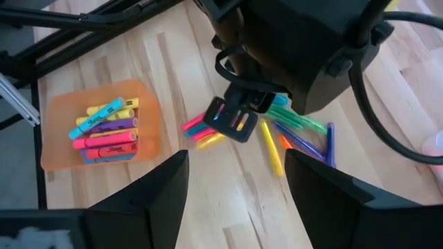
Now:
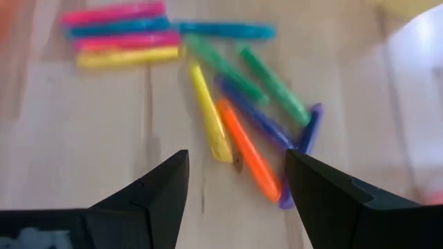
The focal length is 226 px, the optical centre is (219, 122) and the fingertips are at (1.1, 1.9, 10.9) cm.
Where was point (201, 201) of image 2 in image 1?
[285, 200]
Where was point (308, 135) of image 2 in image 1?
[329, 146]
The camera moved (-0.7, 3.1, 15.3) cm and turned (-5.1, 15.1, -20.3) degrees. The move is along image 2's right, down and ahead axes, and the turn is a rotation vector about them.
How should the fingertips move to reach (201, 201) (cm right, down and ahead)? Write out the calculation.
Same point in image 1: (285, 200)
Lens distortion: small, but there's too little parallax to triangulate reliably
Estimated depth ≈ 17.2 cm
Right of the camera = (x - centre x) * depth / focal length = (201 - 219) * 17.2 / 226 = -1.4 cm
Down from the camera = (y - centre y) * depth / focal length = (201 - 122) * 17.2 / 226 = 6.0 cm
From the fingertips = (right, down, depth) - fingertips = (-1.4, 6.0, 17.2) - (1.1, 1.9, 10.9) = (-2.5, 4.1, 6.3) cm
Between the fingers? no
